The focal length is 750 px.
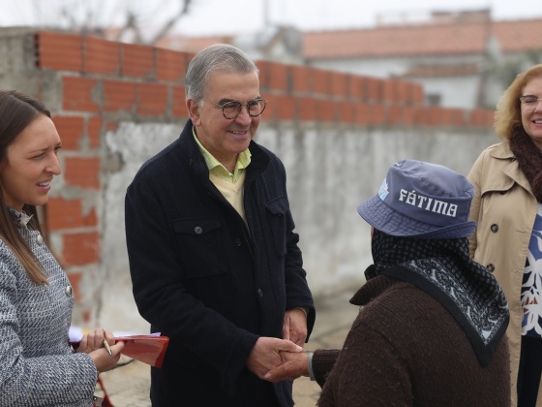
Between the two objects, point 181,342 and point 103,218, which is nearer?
point 181,342

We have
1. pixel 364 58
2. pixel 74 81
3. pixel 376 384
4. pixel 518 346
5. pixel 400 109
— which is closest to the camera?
pixel 376 384

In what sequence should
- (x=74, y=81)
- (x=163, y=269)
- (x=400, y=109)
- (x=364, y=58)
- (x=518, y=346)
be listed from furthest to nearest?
(x=364, y=58) → (x=400, y=109) → (x=74, y=81) → (x=518, y=346) → (x=163, y=269)

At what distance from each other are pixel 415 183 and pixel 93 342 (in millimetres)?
1116

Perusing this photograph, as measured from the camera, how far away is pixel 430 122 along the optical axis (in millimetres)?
9022

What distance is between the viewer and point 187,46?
31001 mm

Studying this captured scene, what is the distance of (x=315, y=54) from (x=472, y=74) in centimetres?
826

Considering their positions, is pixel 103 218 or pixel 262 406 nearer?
pixel 262 406

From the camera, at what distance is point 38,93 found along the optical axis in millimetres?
4399

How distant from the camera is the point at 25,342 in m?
2.05

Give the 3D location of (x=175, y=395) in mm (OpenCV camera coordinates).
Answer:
(-344, 693, 2722)

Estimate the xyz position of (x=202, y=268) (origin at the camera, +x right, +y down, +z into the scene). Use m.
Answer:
(-0.24, 0.23, 2.62)

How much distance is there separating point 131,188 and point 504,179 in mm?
1826

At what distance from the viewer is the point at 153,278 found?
2574 mm

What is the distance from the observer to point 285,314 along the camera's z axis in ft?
9.48

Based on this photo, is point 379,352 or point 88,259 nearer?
point 379,352

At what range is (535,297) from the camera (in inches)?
134

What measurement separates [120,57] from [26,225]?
288 centimetres

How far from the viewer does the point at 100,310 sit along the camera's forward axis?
16.1 feet

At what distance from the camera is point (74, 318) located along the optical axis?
15.5 feet

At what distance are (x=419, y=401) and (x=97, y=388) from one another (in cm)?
297

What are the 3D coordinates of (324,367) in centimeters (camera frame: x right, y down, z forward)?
(17, 51, 236)

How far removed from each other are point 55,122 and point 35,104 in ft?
7.75
